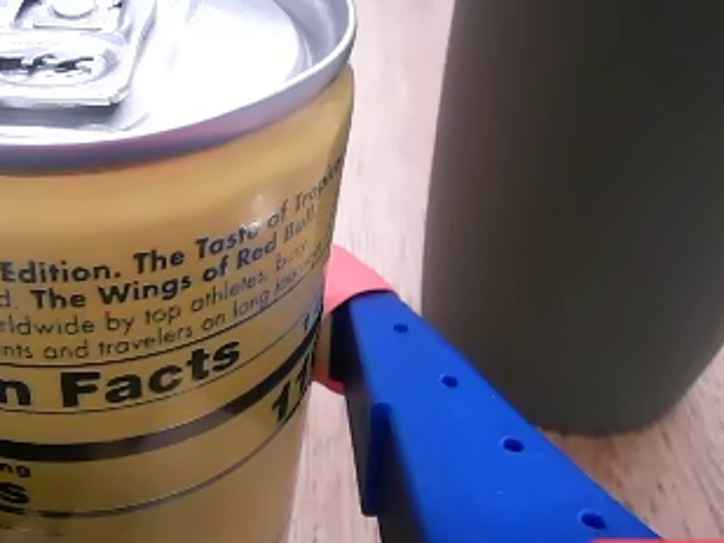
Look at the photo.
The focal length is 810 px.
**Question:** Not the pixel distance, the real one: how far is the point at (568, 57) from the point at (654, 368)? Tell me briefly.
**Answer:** About 9.1 cm apart.

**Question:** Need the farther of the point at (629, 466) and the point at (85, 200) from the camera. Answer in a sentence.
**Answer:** My answer is the point at (629, 466).

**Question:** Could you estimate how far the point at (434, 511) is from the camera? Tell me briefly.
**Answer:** 8.4 cm or so.

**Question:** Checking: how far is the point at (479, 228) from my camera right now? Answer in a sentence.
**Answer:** Its depth is about 21.4 cm.

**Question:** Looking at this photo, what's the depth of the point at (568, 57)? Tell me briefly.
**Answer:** Depth: 17.3 cm.

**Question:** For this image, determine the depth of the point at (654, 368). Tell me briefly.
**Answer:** 22.6 cm.

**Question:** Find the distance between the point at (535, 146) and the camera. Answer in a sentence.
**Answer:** The point at (535, 146) sits about 18.9 cm away.

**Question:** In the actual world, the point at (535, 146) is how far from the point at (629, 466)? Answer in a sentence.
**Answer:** It comes to 9.7 cm.

